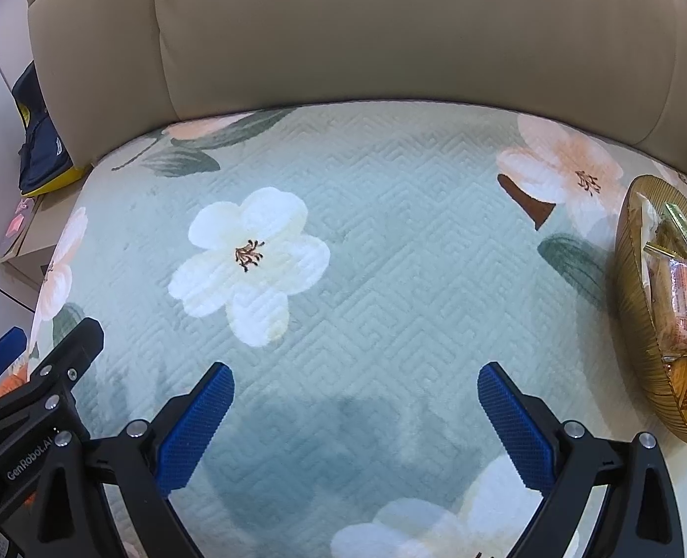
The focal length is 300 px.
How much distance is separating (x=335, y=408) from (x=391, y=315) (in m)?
0.071

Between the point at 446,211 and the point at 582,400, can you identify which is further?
the point at 446,211

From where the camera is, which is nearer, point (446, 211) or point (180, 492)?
point (180, 492)

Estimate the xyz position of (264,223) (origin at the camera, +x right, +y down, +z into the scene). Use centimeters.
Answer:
(-6.5, -4.5, 24.1)

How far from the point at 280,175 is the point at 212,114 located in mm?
157

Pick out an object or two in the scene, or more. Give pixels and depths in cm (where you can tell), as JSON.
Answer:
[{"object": "golden ribbed bowl", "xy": [638, 310]}, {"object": "floral sofa cover", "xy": [378, 260], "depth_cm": 22.1}]

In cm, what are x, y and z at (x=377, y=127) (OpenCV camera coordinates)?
(3.2, -15.1, 27.9)

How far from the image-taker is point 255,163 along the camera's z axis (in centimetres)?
27.4

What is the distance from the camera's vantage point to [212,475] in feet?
0.520

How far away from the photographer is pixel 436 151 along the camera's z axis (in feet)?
0.871

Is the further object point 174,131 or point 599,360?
point 174,131

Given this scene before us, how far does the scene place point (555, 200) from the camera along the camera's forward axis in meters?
0.238

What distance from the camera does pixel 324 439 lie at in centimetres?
16.9

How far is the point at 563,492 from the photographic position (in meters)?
0.041

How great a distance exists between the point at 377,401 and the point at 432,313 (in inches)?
2.72

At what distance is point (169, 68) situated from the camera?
24.5cm

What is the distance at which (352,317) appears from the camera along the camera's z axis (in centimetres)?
20.3

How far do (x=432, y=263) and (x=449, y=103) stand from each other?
0.200 meters
